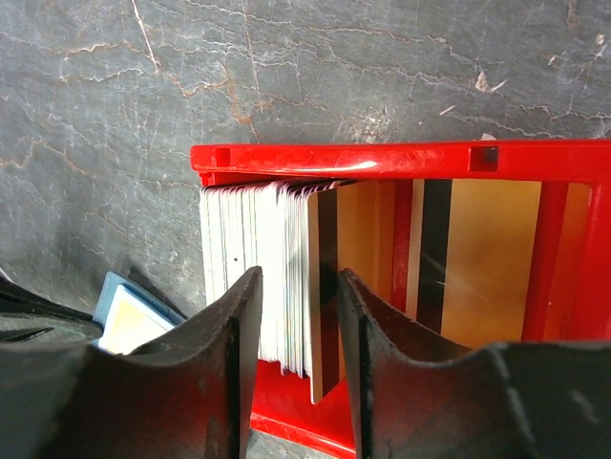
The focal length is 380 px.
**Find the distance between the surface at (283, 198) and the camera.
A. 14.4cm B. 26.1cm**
A

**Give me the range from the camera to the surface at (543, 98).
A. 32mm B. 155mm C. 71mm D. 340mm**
B

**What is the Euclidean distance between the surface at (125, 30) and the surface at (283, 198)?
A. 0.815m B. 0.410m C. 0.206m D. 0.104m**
C

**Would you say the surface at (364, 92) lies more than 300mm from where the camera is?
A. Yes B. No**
B

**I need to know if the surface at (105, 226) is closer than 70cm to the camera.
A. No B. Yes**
B

